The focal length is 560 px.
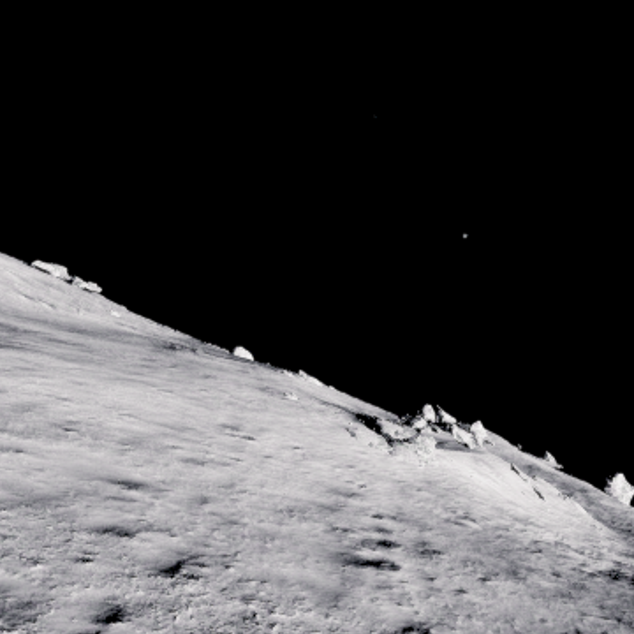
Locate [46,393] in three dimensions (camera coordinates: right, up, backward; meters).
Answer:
(-5.65, -1.70, -12.49)

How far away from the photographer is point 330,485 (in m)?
13.3

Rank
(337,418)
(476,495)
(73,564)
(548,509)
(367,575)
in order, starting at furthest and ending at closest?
(548,509)
(337,418)
(476,495)
(367,575)
(73,564)

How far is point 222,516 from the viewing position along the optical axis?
915cm

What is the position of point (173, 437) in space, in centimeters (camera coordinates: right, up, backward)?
(-307, -271, -1257)

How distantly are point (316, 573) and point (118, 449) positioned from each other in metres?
4.72

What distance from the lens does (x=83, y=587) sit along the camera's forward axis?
5.85 meters

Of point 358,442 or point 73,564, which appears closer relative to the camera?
point 73,564

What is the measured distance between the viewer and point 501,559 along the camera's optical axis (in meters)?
12.2

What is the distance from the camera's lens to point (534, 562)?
13133mm

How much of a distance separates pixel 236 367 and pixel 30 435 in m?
14.6

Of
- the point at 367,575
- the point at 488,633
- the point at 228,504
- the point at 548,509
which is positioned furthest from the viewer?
the point at 548,509

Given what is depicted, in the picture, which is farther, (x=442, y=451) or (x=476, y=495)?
(x=442, y=451)

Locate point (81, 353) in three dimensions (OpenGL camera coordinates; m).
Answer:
(-6.82, -1.17, -17.32)

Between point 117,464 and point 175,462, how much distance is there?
1380 mm

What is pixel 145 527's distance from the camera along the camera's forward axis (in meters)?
7.79

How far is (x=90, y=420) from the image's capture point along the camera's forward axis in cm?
1186

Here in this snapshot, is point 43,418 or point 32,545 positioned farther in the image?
point 43,418

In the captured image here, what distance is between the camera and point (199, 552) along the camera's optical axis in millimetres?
7546

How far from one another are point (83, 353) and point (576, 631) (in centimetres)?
1465

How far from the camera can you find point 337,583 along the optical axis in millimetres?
7947

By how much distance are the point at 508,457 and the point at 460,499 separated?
30689 mm

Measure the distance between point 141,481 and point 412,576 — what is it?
482 cm
